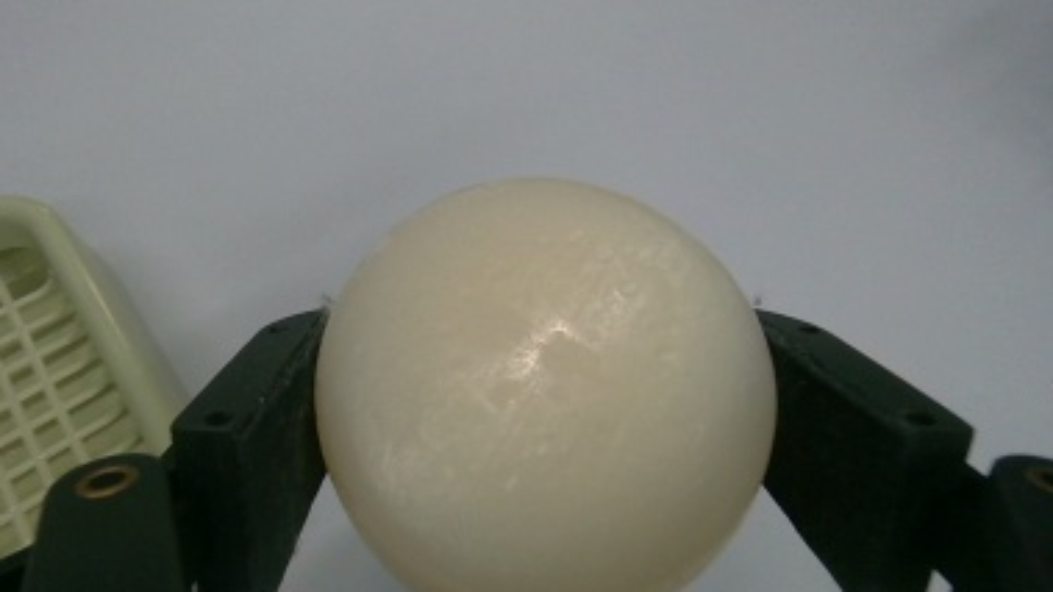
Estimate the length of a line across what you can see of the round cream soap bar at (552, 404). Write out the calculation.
Real span ~ 5.8 cm
Endpoints: (318, 404), (773, 404)
Span in the image = 773 - 318 = 455 px
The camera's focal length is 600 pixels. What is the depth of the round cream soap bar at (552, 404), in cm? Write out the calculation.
Distance = focal length * real span / span in the image = 600 * 5.8 / 455 = 7.6 cm
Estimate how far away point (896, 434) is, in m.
0.066
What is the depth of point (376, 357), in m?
0.075
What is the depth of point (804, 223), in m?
0.220
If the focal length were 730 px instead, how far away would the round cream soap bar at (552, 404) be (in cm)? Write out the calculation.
Distance = focal length * real span / span in the image = 730 * 5.8 / 455 = 9.3 cm
